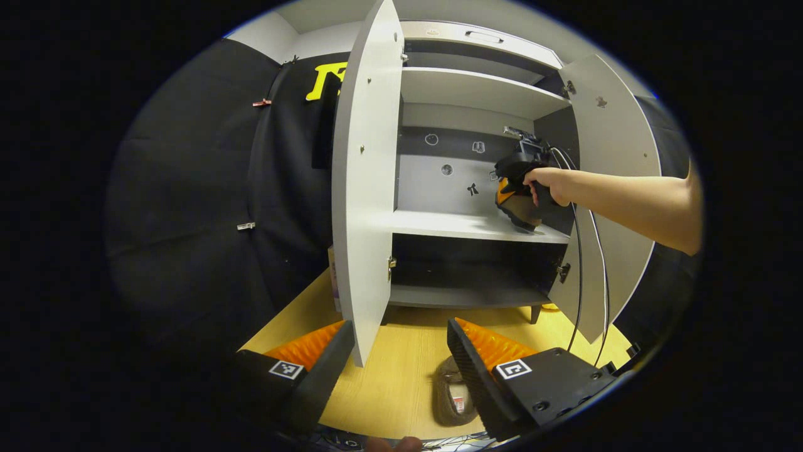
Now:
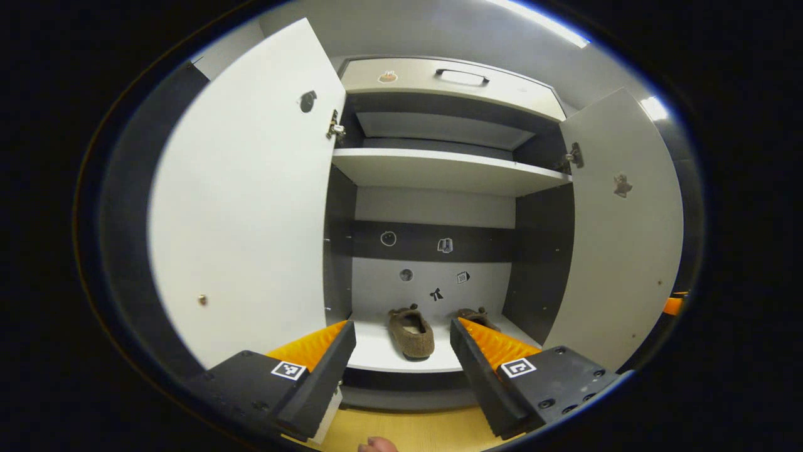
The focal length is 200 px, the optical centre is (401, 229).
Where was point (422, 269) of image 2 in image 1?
[460, 165]
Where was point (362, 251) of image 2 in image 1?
[409, 149]
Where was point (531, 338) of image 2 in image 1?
[554, 228]
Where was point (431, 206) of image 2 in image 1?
[467, 118]
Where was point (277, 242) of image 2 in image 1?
[386, 93]
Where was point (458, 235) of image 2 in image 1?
[489, 140]
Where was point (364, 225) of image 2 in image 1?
[411, 129]
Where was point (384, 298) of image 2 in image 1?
[427, 190]
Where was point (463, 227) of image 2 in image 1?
[493, 135]
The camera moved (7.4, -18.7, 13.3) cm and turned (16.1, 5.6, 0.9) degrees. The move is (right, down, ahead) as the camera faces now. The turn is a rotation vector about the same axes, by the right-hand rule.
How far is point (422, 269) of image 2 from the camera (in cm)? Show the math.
Same point in image 1: (460, 165)
Lens distortion: too large to triangulate
Depth by eye ≈ 55.4 cm
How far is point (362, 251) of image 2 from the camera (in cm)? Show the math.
Same point in image 1: (409, 149)
Lens distortion: too large to triangulate
Depth by eye ≈ 55.4 cm
